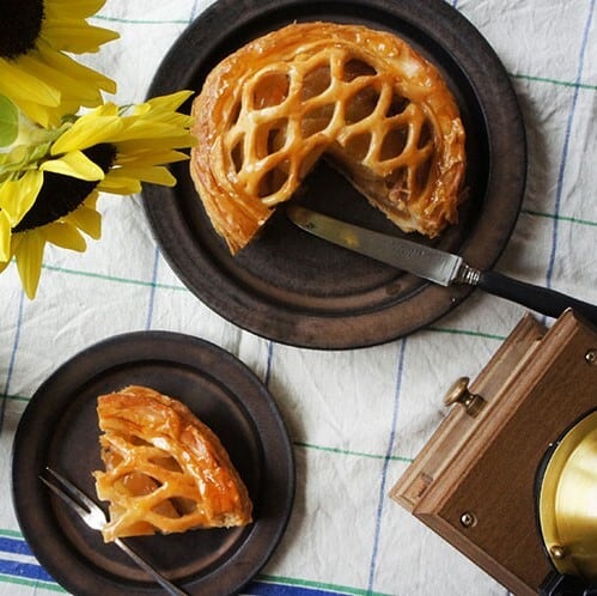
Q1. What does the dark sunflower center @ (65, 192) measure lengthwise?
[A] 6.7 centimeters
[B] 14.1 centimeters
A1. A

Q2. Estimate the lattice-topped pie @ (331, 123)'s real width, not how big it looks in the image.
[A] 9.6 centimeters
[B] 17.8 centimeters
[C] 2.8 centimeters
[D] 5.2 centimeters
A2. B

